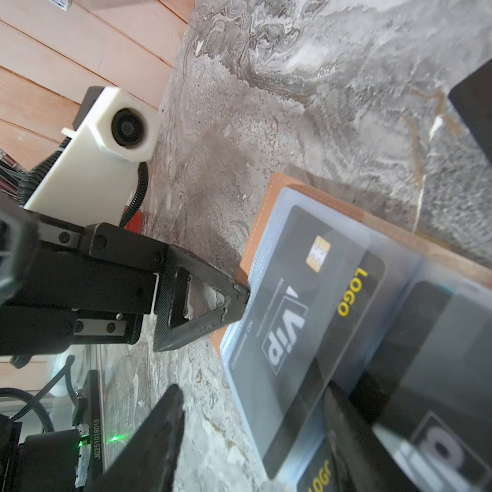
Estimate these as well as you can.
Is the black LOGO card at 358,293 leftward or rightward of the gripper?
right
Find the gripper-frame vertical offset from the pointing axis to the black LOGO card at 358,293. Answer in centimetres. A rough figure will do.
up by 3 cm
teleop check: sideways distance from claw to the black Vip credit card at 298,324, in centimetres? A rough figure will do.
right by 2 cm
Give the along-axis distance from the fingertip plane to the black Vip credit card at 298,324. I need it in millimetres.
roughly 25 mm
